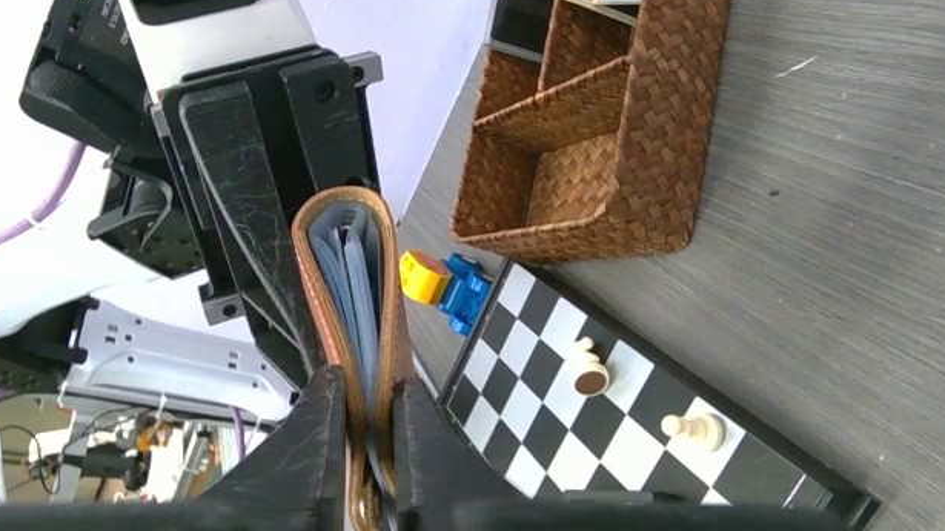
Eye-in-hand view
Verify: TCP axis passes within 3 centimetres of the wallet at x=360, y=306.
yes
